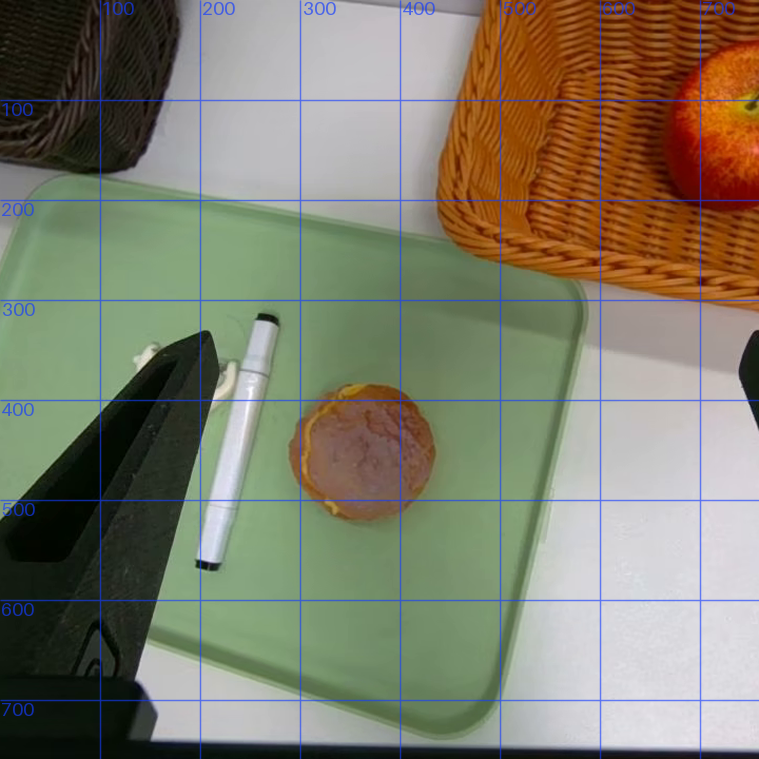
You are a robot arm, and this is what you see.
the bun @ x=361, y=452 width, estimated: 2.9 inches
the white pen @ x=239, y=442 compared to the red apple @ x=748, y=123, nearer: The red apple
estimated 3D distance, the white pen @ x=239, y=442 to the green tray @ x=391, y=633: 5.5 inches
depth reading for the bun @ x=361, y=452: 13.5 inches
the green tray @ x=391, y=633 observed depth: 14.8 inches
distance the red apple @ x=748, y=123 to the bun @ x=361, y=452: 9.7 inches
